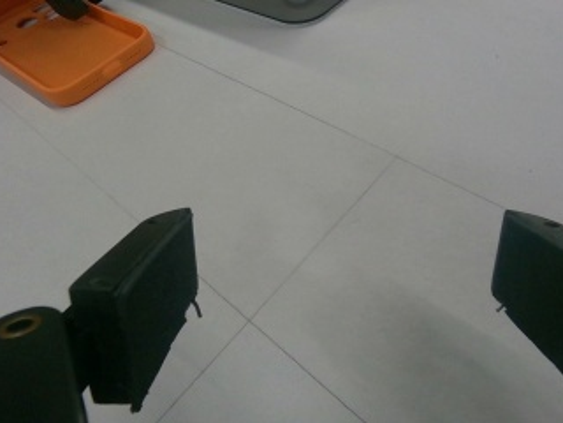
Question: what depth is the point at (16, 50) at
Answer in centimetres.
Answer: The camera is 28.0 cm from the point at (16, 50).

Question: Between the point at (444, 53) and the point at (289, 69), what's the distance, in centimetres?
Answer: Straight line: 8.4 cm.

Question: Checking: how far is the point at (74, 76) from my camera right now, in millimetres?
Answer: The point at (74, 76) sits about 248 mm away.

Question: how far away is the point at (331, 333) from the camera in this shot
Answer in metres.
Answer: Roughly 0.129 m from the viewpoint.

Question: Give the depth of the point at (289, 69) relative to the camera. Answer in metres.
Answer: Close to 0.214 m.

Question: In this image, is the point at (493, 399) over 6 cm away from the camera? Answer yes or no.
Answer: Yes

